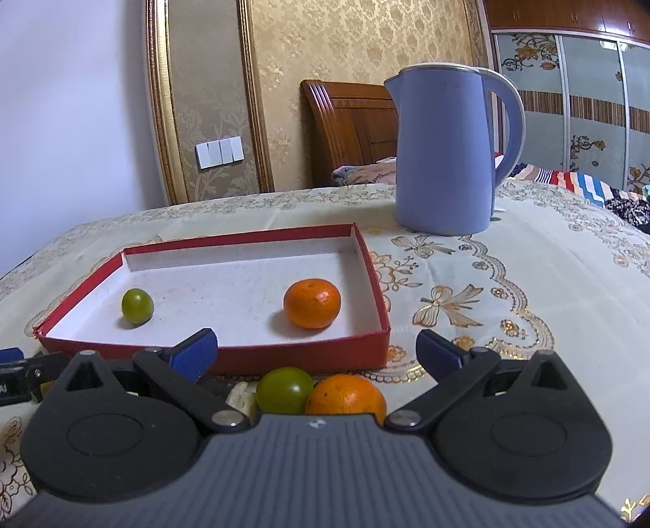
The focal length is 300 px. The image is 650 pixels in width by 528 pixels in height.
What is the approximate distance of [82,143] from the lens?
2.414ft

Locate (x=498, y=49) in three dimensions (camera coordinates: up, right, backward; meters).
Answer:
(2.408, 2.108, -2.407)

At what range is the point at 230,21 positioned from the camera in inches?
33.26

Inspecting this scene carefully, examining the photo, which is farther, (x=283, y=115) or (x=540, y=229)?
(x=283, y=115)

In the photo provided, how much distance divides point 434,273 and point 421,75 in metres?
0.250

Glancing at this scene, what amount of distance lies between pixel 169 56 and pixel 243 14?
338 millimetres

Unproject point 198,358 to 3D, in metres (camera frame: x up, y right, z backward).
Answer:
(-0.039, -0.045, -0.106)

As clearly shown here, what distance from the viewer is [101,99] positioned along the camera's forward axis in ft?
2.401

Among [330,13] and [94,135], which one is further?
[330,13]

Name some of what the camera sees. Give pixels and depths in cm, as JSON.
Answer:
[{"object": "blue kettle", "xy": [445, 163], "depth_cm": 35.0}, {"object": "green tomato", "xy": [284, 390], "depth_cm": 15.1}]

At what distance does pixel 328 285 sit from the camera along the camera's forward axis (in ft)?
0.769

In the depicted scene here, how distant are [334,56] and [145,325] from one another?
144.4cm

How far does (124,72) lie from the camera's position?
0.751 meters

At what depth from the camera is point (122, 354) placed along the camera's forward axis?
0.182 m

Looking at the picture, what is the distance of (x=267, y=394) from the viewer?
0.498ft

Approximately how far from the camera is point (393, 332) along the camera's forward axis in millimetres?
224

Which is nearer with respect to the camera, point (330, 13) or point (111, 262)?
point (111, 262)

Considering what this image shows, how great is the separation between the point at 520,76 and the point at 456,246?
354.9 centimetres
